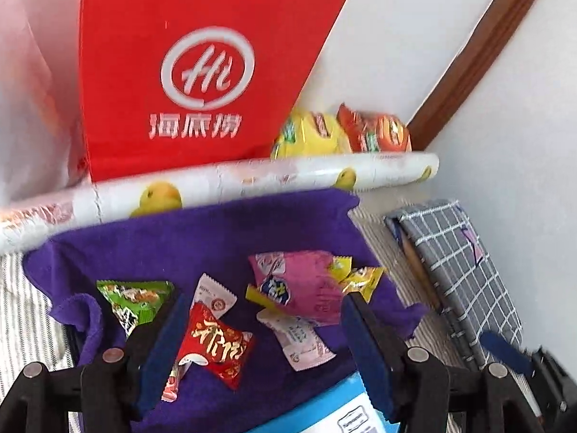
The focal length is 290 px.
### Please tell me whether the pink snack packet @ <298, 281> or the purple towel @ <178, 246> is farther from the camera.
the purple towel

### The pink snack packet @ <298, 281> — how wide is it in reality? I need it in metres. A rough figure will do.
0.07 metres

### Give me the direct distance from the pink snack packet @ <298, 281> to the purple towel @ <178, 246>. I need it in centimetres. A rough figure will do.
13 centimetres

